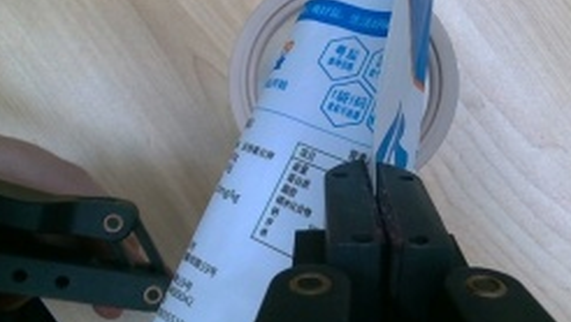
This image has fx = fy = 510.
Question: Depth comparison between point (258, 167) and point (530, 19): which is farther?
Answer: point (530, 19)

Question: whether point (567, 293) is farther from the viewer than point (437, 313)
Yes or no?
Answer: Yes

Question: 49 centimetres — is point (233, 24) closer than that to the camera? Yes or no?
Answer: Yes

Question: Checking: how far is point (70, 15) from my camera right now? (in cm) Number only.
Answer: 27.8

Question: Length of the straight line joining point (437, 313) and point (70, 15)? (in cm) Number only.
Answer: 26.3

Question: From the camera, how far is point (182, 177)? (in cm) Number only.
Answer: 26.8

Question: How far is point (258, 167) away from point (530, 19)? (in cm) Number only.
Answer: 20.2

